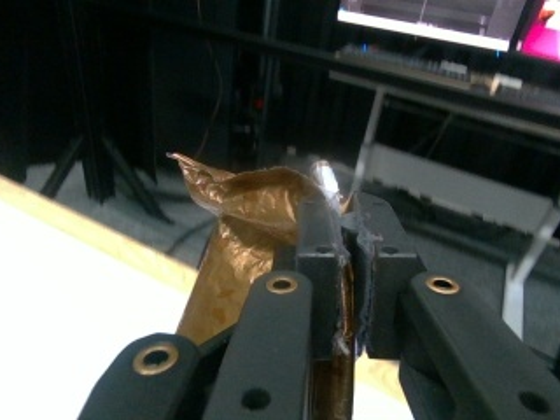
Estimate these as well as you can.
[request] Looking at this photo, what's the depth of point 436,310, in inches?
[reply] It's about 2.4 inches away.
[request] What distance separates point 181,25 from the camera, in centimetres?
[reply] Depth: 112.7 centimetres.
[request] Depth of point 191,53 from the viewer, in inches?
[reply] Roughly 54.5 inches.
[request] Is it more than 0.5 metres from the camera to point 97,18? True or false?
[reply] true
